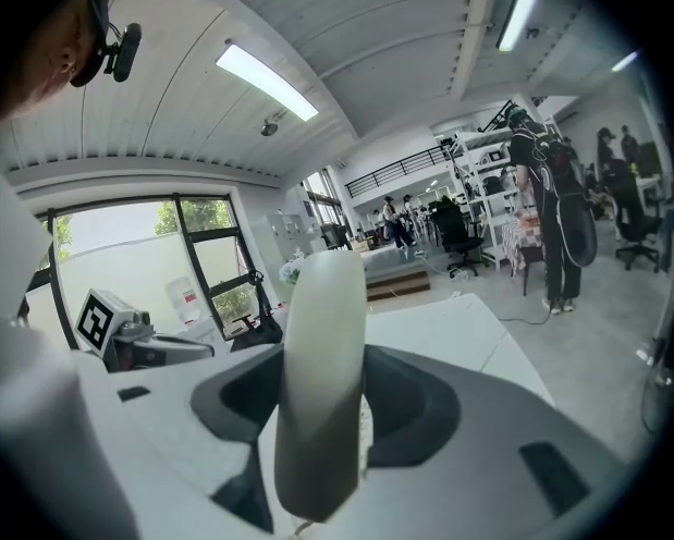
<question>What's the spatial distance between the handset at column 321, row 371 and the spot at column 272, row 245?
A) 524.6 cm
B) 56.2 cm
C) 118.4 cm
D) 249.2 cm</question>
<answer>D</answer>
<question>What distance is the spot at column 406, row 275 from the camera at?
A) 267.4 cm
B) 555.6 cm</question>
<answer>A</answer>
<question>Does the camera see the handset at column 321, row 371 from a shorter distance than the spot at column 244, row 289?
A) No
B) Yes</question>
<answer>B</answer>
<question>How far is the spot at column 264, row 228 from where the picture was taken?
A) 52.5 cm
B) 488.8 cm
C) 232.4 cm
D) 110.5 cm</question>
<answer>C</answer>
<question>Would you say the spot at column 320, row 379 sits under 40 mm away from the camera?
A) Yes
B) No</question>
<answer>B</answer>
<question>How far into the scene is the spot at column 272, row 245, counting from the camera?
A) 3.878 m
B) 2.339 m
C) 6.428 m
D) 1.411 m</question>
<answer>B</answer>
